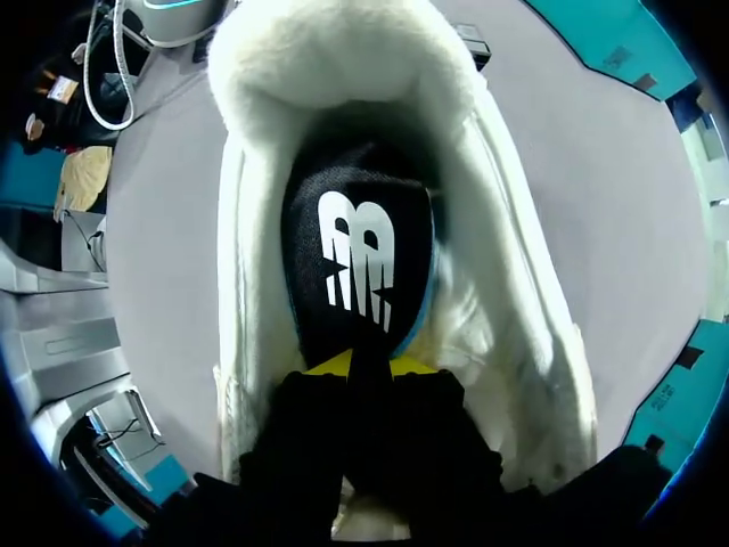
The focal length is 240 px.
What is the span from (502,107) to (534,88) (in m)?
0.050

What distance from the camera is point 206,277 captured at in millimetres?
148

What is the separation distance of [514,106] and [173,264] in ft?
0.957

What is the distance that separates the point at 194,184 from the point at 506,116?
240 millimetres

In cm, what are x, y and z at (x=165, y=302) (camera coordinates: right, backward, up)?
(-18.0, -15.4, -3.5)

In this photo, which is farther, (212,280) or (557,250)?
(212,280)

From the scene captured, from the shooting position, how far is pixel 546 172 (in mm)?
122

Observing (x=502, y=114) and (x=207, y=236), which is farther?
(x=207, y=236)

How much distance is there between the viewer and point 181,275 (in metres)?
0.151

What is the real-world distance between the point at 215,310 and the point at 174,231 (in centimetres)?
7.9

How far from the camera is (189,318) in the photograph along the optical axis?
0.150m

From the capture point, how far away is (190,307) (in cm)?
15.0

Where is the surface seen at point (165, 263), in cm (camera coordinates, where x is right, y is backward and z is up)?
(-17.6, -15.4, -0.1)

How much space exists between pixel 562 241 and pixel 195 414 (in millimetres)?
339

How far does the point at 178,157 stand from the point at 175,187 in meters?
0.031

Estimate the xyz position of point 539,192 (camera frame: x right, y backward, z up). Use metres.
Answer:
(0.110, -0.123, 0.046)

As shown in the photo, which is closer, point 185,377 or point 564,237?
point 564,237

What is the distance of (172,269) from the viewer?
0.501 feet

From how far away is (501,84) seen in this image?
124 millimetres

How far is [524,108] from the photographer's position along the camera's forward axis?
0.122 meters

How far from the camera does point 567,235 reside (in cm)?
12.1
